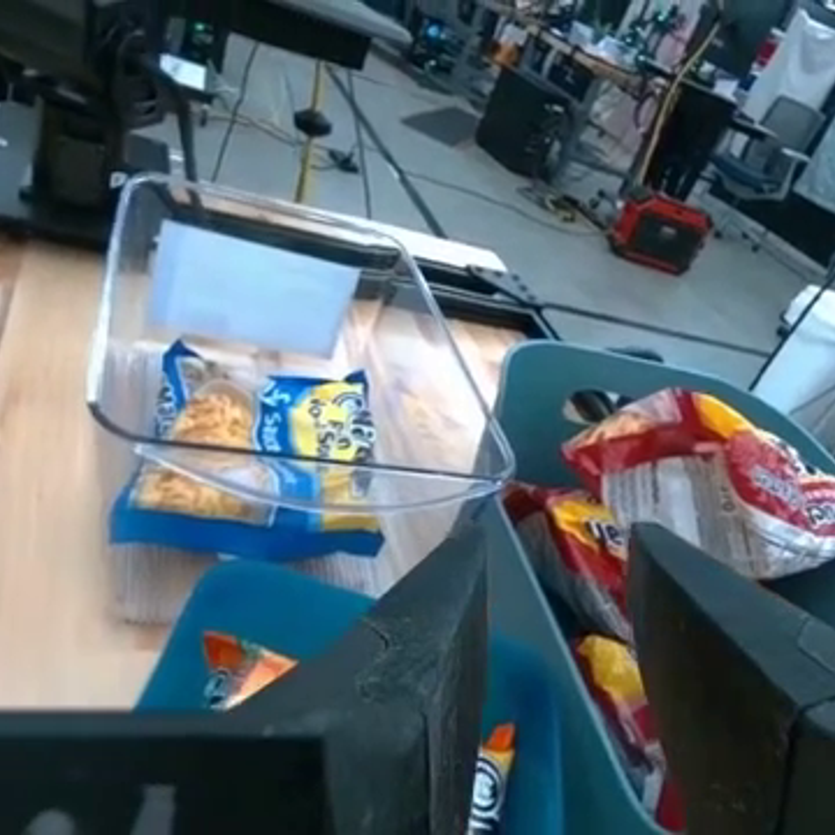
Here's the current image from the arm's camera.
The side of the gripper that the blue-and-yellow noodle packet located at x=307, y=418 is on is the left.
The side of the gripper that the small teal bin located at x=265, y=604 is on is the left.
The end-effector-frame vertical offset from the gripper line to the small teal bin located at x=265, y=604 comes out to eighty-nine millimetres down.
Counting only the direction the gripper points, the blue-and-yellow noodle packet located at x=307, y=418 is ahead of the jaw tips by two hundred fifty-seven millimetres.
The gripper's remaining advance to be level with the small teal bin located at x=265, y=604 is one hundred sixteen millimetres.
